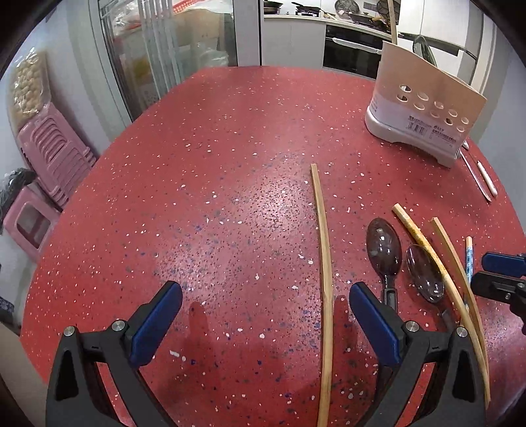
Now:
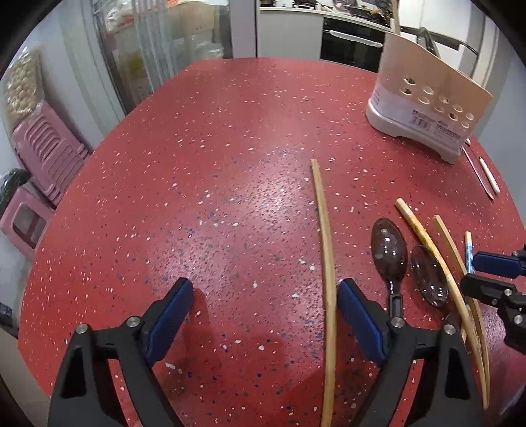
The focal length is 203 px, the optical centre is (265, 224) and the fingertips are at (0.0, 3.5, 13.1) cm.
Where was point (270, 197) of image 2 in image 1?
[272, 198]
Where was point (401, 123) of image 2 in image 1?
[398, 128]
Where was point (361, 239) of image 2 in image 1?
[357, 237]
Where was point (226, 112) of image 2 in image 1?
[231, 119]
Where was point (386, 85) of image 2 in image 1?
[383, 92]
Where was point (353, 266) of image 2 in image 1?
[348, 261]
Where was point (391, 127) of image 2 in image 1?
[388, 133]
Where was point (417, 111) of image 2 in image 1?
[413, 117]
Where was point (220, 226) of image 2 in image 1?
[225, 224]
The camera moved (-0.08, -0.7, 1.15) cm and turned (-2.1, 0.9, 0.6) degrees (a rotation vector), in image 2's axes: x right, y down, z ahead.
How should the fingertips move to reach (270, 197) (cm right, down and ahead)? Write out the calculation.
Match in image 1: (272, 198)
Lens distortion: small
With the camera's turn undone = (272, 198) rotated by (2.1, -0.9, -0.6) degrees = (269, 190)
Parallax in y = 190 - 197 = -7 px, too small to triangulate
Estimated depth ~ 15.6 cm
Right of the camera = (x - centre x) * depth / focal length = (270 - 265) * 15.6 / 203 = 0.4 cm
Down from the camera = (y - centre y) * depth / focal length = (197 - 224) * 15.6 / 203 = -2.1 cm
Offset = (right, down, depth) - fingertips = (0.4, -2.1, 15.6) - (0.0, 3.5, 13.1) = (0.4, -5.6, 2.5) cm
Between the fingers? no
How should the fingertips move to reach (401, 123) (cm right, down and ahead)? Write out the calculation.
Match in image 1: (398, 128)
Lens distortion: too large to triangulate
Estimated depth ~ 18.8 cm
Right of the camera ~ 17.0 cm
Down from the camera ~ -12.7 cm
Offset = (right, down, depth) - fingertips = (17.0, -12.7, 18.8) - (0.0, 3.5, 13.1) = (17.0, -16.2, 5.7) cm
Between the fingers? no
